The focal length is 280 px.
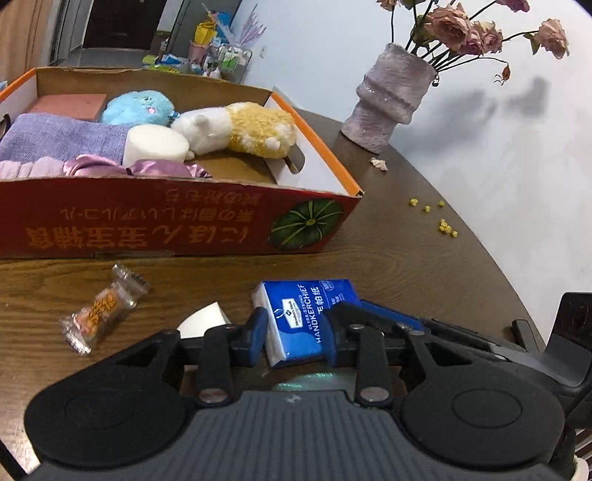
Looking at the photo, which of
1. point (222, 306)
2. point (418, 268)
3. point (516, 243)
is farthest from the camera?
point (516, 243)

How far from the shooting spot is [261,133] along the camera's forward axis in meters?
0.255

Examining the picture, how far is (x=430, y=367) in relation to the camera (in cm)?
6.7

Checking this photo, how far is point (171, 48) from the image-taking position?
206.3 centimetres

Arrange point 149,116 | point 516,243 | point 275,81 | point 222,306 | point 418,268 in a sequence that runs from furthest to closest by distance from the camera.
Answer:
point 275,81, point 516,243, point 418,268, point 149,116, point 222,306

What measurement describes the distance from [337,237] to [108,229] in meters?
0.213

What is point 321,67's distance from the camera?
3.334ft

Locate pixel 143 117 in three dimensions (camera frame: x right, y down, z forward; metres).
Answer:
(-0.151, -0.129, 0.225)

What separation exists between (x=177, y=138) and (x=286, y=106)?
0.143 m

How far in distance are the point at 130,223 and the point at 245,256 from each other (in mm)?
95

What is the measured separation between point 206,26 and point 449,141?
239.4cm

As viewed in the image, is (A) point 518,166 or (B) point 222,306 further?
(A) point 518,166

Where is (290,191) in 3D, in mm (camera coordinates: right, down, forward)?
(-3, -35, 172)

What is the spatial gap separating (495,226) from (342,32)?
969 mm

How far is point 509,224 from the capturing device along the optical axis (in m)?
0.479

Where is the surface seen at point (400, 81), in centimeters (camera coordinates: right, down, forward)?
(20.5, -32.2, 44.2)

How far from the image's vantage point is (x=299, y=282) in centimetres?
18.0

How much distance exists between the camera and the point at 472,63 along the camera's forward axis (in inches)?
19.02

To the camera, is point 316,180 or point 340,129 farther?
point 340,129

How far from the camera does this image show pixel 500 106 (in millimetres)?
452

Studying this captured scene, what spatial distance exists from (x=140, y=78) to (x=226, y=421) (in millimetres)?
346

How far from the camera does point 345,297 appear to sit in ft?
0.617

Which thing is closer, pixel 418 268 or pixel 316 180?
pixel 316 180
